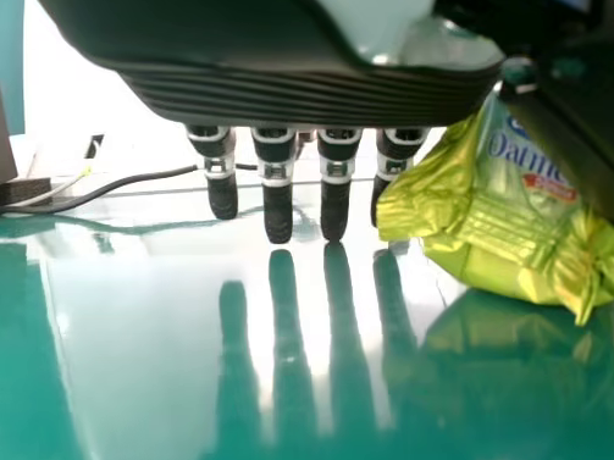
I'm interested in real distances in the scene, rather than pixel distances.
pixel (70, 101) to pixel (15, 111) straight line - 8.4 centimeters
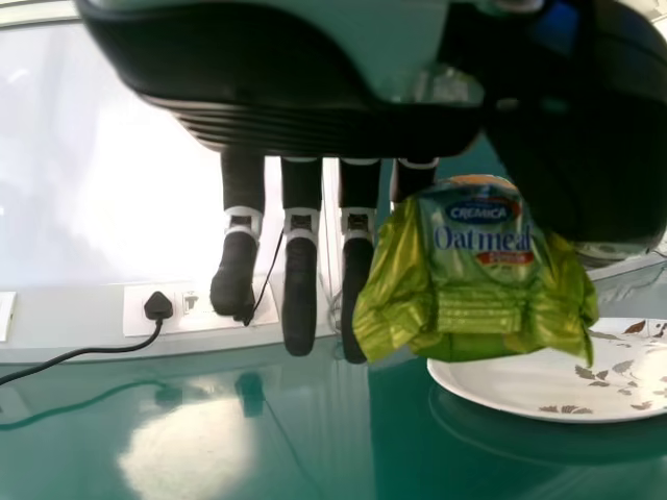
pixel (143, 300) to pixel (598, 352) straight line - 46.1 centimeters
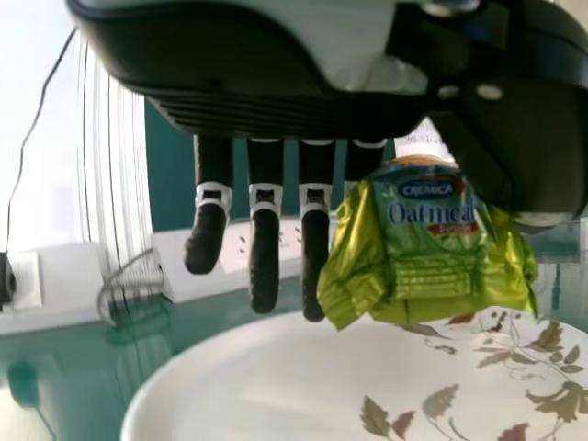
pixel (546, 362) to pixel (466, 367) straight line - 4.6 centimeters
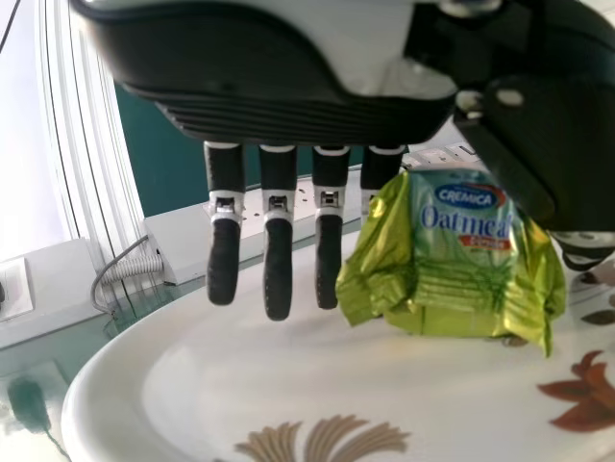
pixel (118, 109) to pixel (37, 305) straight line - 26.3 centimeters
